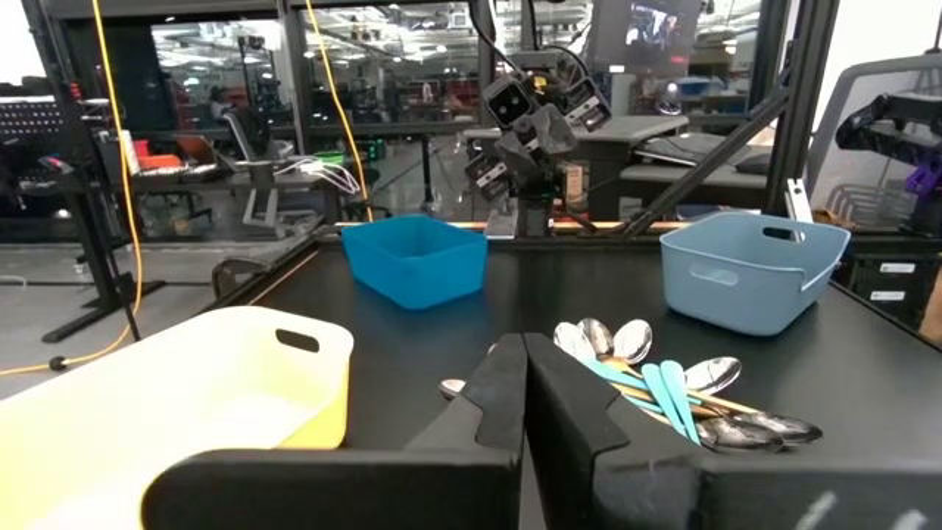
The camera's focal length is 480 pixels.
Measuring the gap starting at the light-blue handle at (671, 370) and ending at the gripper, which direction would the ruler point, from the camera's view, left or right?
left

Which sideways error, left or right from the camera's view, does the gripper have when the light-blue handle is the reference?
left

